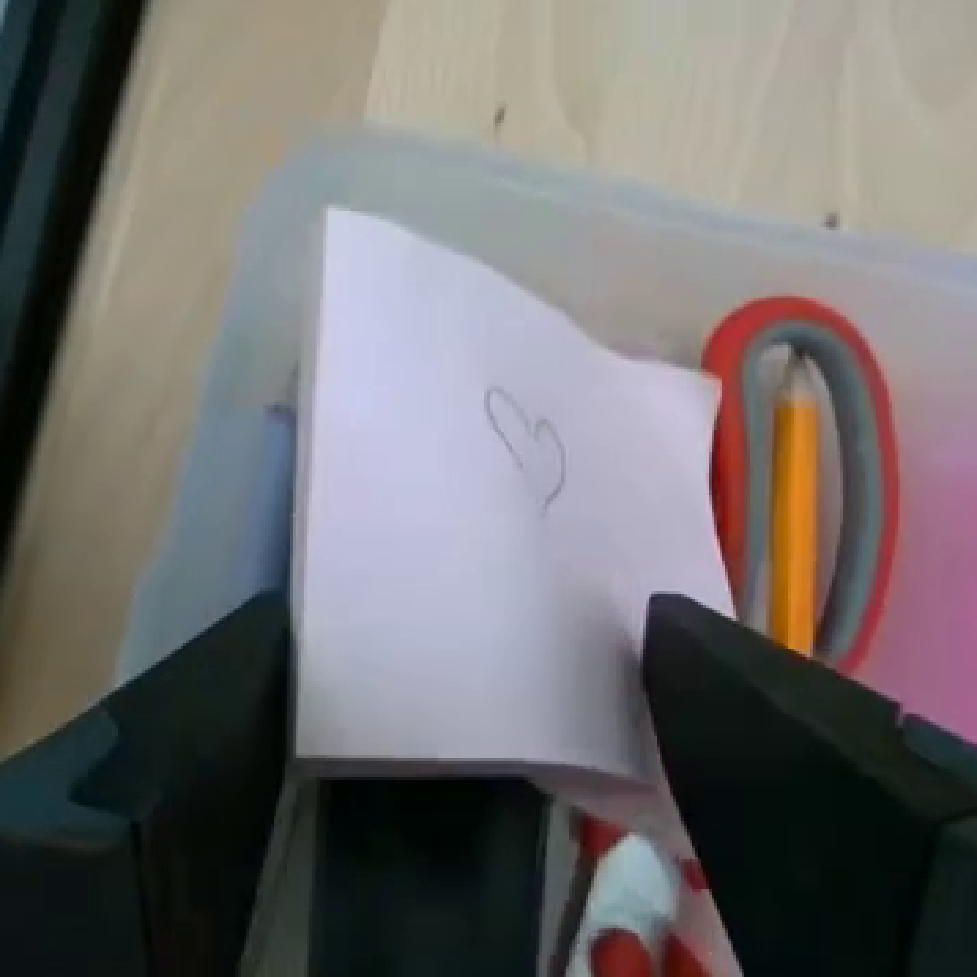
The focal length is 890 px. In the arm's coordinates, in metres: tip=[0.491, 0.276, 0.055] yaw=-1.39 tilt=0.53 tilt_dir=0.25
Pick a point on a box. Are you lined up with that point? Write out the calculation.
Box: pixel (942, 318)
Going straight down, the gripper lands at: (482, 638)
Gap right in the picture ≈ 0.088 m
Gap up in the picture ≈ 0.059 m
Picture right, in the arm's axes = (cos(yaw), sin(yaw)) = (cos(-1.39), sin(-1.39)) = (0.180, -0.984)
Picture up, in the arm's axes = (-sin(yaw), cos(yaw)) = (0.984, 0.180)
Move = gap right × picture right + gap up × picture up = 0.088 × (0.180, -0.984) + 0.059 × (0.984, 0.180) = (0.074, -0.076) m
Target = tip + move = (0.491, 0.276) + (0.074, -0.076) = (0.565, 0.200) m
Distance to move = √(0.074² + (-0.076)²) = 0.106 m
Lined up (within 0.02 m)? 0.106 ≥ 0.02, so no
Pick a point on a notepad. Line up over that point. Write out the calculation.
Notepad: pixel (474, 526)
Going straight down, the gripper lands at: (482, 638)
Gap right in the picture ≈ -0.001 m
Gap up in the picture ≈ 0.014 m
Picture right, in the arm's axes = (cos(yaw), sin(yaw)) = (cos(-1.39), sin(-1.39)) = (0.180, -0.984)
Picture up, in the arm's axes = (-sin(yaw), cos(yaw)) = (0.984, 0.180)
Move = gap right × picture right + gap up × picture up = -0.001 × (0.180, -0.984) + 0.014 × (0.984, 0.180) = (0.014, 0.004) m
Target = tip + move = (0.491, 0.276) + (0.014, 0.004) = (0.505, 0.280) m
Distance to move = √(0.014² + 0.004²) = 0.015 m
Lined up before moving (within 0.02 m)? 0.015 < 0.02, so yes
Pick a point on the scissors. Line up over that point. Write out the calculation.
Scissors: pixel (855, 485)
Going straight down, the gripper lands at: (482, 638)
Gap right in the picture ≈ 0.065 m
Gap up in the picture ≈ 0.027 m
Picture right, in the arm's axes = (cos(yaw), sin(yaw)) = (cos(-1.39), sin(-1.39)) = (0.180, -0.984)
Picture up, in the arm's axes = (-sin(yaw), cos(yaw)) = (0.984, 0.180)
Move = gap right × picture right + gap up × picture up = 0.065 × (0.180, -0.984) + 0.027 × (0.984, 0.180) = (0.038, -0.059) m
Target = tip + move = (0.491, 0.276) + (0.038, -0.059) = (0.529, 0.217) m
Distance to move = √(0.038² + (-0.059)²) = 0.070 m
Lined up before moving (within 0.02 m)? 0.070 ≥ 0.02, so no
